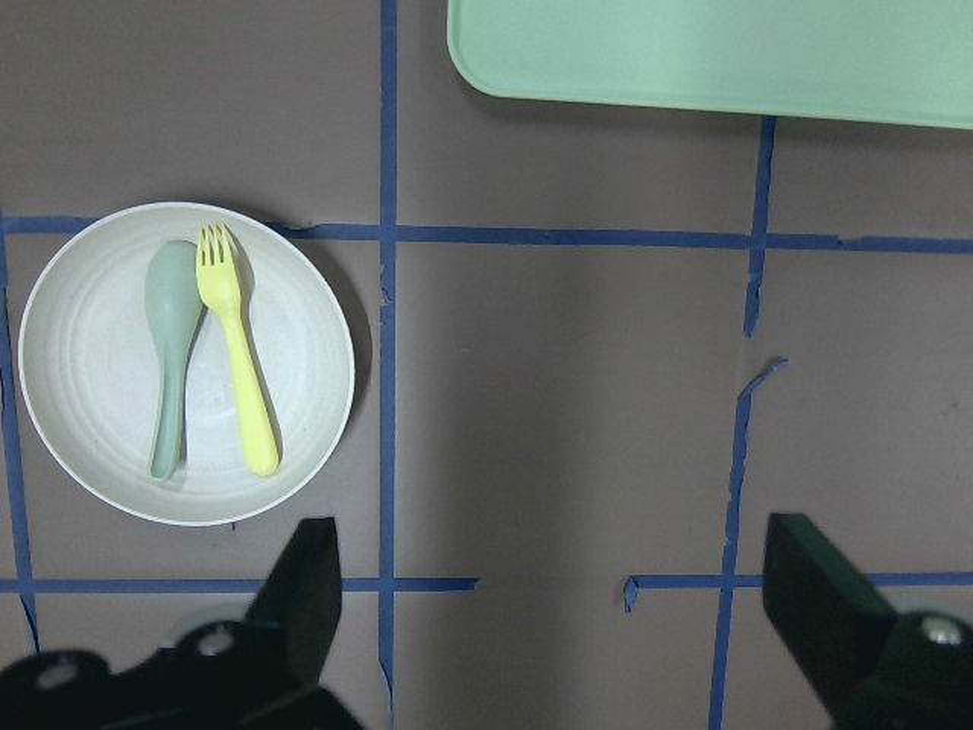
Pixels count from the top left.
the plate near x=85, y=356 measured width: 197 mm
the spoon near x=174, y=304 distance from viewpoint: 429 mm
